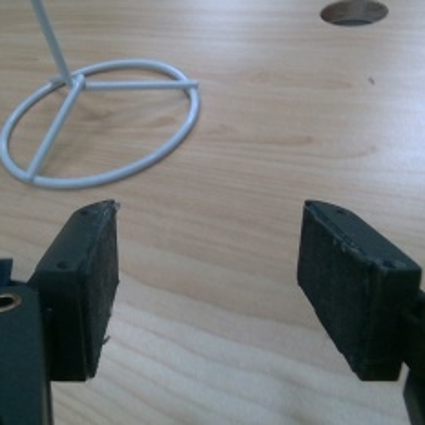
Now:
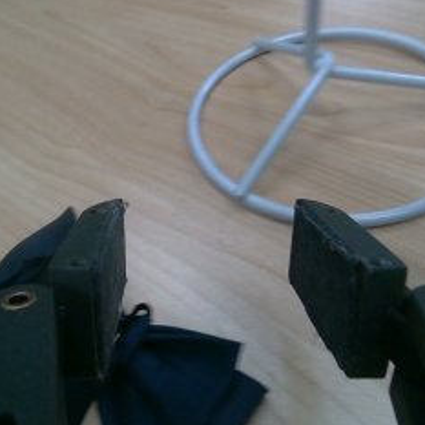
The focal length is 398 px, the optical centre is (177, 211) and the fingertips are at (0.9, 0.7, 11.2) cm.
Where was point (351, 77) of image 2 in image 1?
[102, 88]
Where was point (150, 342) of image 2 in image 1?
out of view
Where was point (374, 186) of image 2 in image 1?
[123, 155]
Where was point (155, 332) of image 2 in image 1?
out of view
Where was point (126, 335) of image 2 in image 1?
out of view
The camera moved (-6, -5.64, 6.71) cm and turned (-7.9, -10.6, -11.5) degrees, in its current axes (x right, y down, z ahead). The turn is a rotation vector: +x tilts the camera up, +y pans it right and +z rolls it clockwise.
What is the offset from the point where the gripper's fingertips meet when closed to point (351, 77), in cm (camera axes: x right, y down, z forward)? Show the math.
Match in image 1: (102, 88)
Lens distortion: small
Corrected for the turn = (102, 88) rotated by (7.9, 10.6, 11.5) degrees = (207, 21)
Disparity in x = 207 - 351 = -144 px
Pixels from centre = 207 - 177 = 30 px
Depth = (focal length * move right - pixels from centre * move ahead) / disparity = (398 * (-6) - 30 * 6.71) / (-144) = (-2388 - 201.3) / (-144) = -2589.3 / (-144) = 18.0 cm
Right of the camera = (x - centre x) * depth / focal length = (351 - 177) * 18.0 / 398 = 7.9 cm
Down from the camera = (y - centre y) * depth / focal length = (77 - 211) * 18.0 / 398 = -6.1 cm
From the fingertips = (right, down, depth) - fingertips = (7.9, -6.1, 18.0) - (0.9, 0.7, 11.2) = (7.0, -6.8, 6.8) cm
Would the fingertips close on that exact spot? no
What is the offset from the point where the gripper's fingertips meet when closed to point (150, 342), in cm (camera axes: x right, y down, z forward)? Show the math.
Match in image 1: out of view, so can't triangulate
Estimated depth: about 12.8 cm
Right of the camera = (x - centre x) * depth / focal length = (150 - 177) * 12.8 / 398 = -0.9 cm
Down from the camera = (y - centre y) * depth / focal length = (342 - 211) * 12.8 / 398 = 4.2 cm
From the fingertips = (right, down, depth) - fingertips = (-0.9, 4.2, 12.8) - (0.9, 0.7, 11.2) = (-1.8, 3.5, 1.6) cm
Would the fingertips close on that exact spot? no
